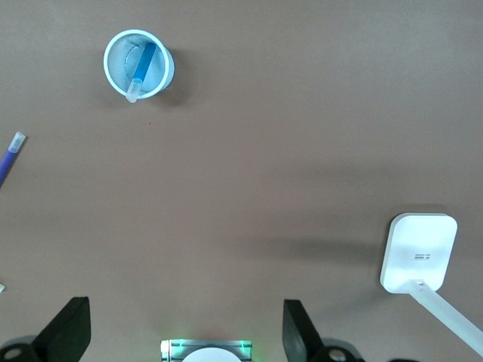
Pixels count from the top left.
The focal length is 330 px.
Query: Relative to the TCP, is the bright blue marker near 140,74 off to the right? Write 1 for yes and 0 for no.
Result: 0
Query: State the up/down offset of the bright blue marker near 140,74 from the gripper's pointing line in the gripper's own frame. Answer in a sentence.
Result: Nudge it 7.2 inches up.
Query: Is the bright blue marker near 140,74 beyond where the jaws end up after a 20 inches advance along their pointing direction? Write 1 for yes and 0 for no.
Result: 0
